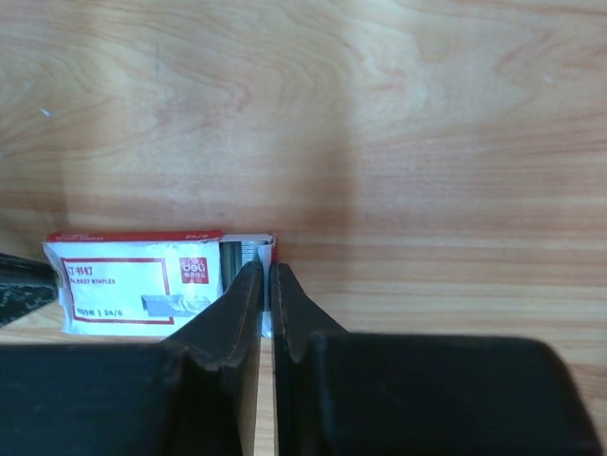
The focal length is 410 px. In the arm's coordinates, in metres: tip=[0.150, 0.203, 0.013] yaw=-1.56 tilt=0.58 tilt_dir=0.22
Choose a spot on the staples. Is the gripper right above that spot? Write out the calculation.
Staples: pixel (236, 257)
Going straight down, the gripper lands at: (252, 269)
Error right in the picture ≈ -0.005 m
Error up in the picture ≈ 0.007 m
Picture right, in the arm's axes = (cos(yaw), sin(yaw)) = (cos(-1.56), sin(-1.56)) = (0.011, -1.000)
Picture up, in the arm's axes = (-sin(yaw), cos(yaw)) = (1.000, 0.011)
Move = error right * picture right + error up * picture up = -0.005 * (0.011, -1.000) + 0.007 * (1.000, 0.011) = (0.007, 0.005) m
New position = tip + move = (0.150, 0.203) + (0.007, 0.005) = (0.157, 0.208) m
Length of the move = sqrt(0.007^2 + 0.005^2) = 0.009 m
Lined up (within 0.02 m)? 0.009 < 0.02, so yes
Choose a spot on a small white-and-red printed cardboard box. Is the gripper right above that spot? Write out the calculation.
Small white-and-red printed cardboard box: pixel (124, 279)
Going straight down, the gripper lands at: (252, 269)
Error right in the picture ≈ -0.047 m
Error up in the picture ≈ -0.002 m
Picture right, in the arm's axes = (cos(yaw), sin(yaw)) = (cos(-1.56), sin(-1.56)) = (0.011, -1.000)
Picture up, in the arm's axes = (-sin(yaw), cos(yaw)) = (1.000, 0.011)
Move = error right * picture right + error up * picture up = -0.047 * (0.011, -1.000) + (-0.002) * (1.000, 0.011) = (-0.003, 0.047) m
New position = tip + move = (0.150, 0.203) + (-0.003, 0.047) = (0.147, 0.250) m
Length of the move = sqrt((-0.003)^2 + 0.047^2) = 0.047 m
Lined up (within 0.02 m)? 0.047 >= 0.02, so no
